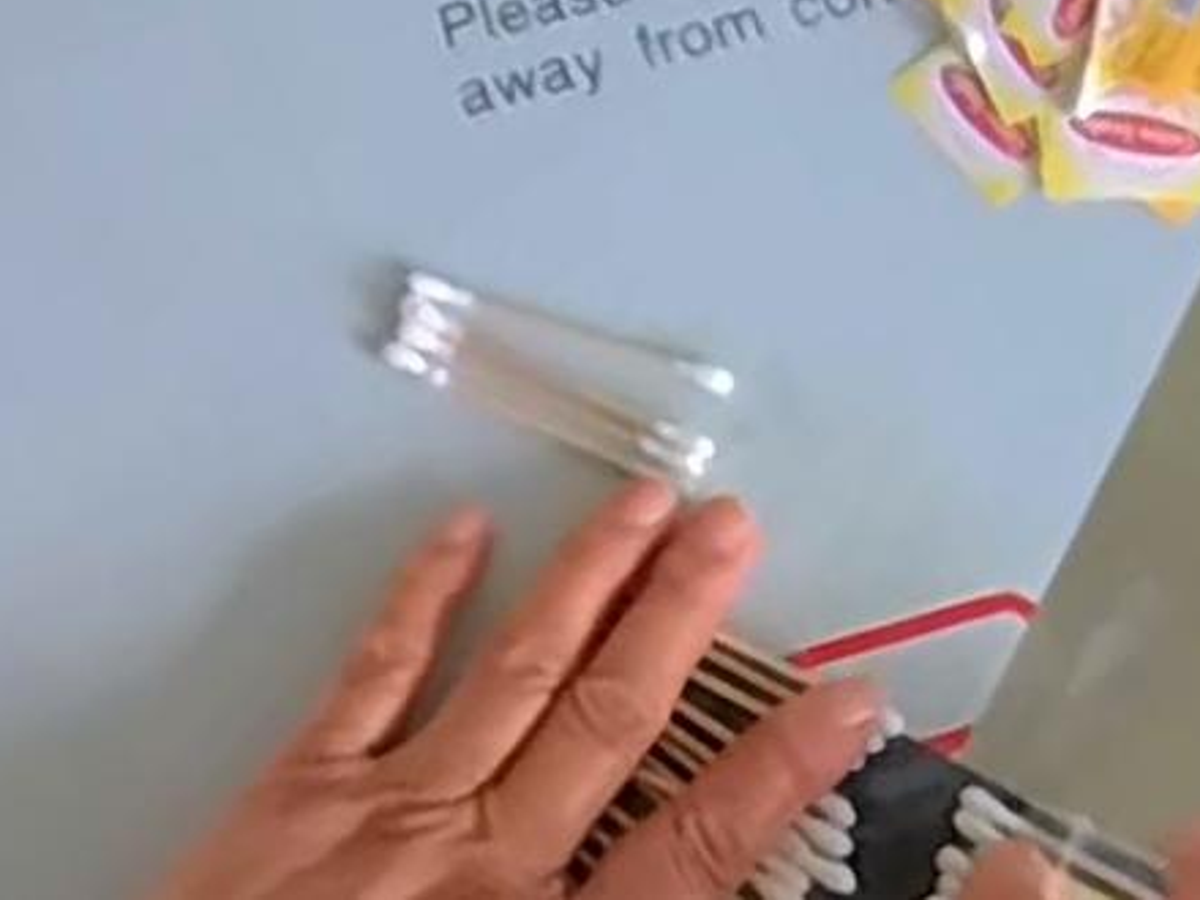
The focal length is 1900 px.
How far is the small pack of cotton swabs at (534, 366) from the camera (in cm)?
40.4
